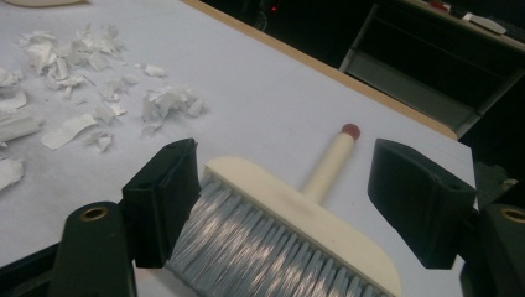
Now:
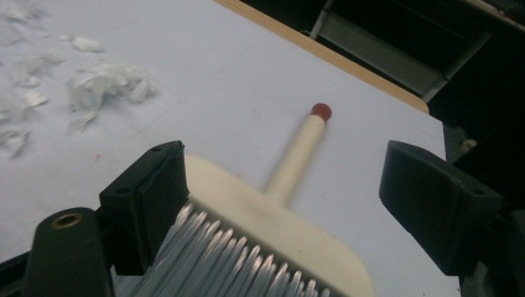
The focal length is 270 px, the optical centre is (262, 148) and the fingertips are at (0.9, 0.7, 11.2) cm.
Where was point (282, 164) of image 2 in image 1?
[315, 173]
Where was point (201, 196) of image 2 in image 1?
[247, 189]
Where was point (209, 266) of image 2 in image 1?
[251, 252]
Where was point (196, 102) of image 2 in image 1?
[240, 119]
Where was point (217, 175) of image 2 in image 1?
[259, 173]
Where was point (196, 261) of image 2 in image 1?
[239, 247]
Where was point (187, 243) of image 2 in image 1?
[233, 230]
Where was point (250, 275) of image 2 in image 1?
[287, 261]
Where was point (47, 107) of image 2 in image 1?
[126, 117]
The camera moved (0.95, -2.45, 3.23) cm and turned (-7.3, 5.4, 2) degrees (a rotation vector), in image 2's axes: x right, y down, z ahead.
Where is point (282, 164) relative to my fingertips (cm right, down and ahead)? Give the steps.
In image 1: (315, 173)
Lens distortion: small
Without the rotation = (315, 173) rotated by (7.3, -5.4, -2) degrees = (289, 137)
Parallax in y = 137 − 164 = -27 px
Pixels from centre = 137 − 148 = -11 px
Depth = (focal length × move down − pixels from centre × move ahead) / parallax = (270 × (-2.45) − (-11) × 3.23) / (-27) = (-661.5 − (-35.53)) / (-27) = -625.97 / (-27) = 23.2 cm
Right of the camera = (x − centre x) × depth / focal length = (282 − 262) × 23.2 / 270 = 1.7 cm
Down from the camera = (y − centre y) × depth / focal length = (164 − 148) × 23.2 / 270 = 1.4 cm
From the fingertips = (right, down, depth) − fingertips = (1.7, 1.4, 23.2) − (0.9, 0.7, 11.2) = (0.8, 0.7, 12.0) cm
Would the fingertips close on that exact spot? no
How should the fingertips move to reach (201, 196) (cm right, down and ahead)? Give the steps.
In image 1: (247, 189)
Lens distortion: small
Without the rotation = (247, 189) rotated by (7.3, -5.4, -2) degrees = (222, 155)
Parallax in y = 155 − 196 = -41 px
Pixels from centre = 155 − 148 = 7 px
Depth = (focal length × move down − pixels from centre × move ahead) / parallax = (270 × (-2.45) − 7 × 3.23) / (-41) = (-661.5 − 22.61) / (-41) = -684.11 / (-41) = 16.7 cm
Right of the camera = (x − centre x) × depth / focal length = (201 − 262) × 16.7 / 270 = -3.8 cm
Down from the camera = (y − centre y) × depth / focal length = (196 − 148) × 16.7 / 270 = 3.0 cm
From the fingertips = (right, down, depth) − fingertips = (-3.8, 3.0, 16.7) − (0.9, 0.7, 11.2) = (-4.7, 2.3, 5.5) cm
Would the fingertips close on that exact spot? no
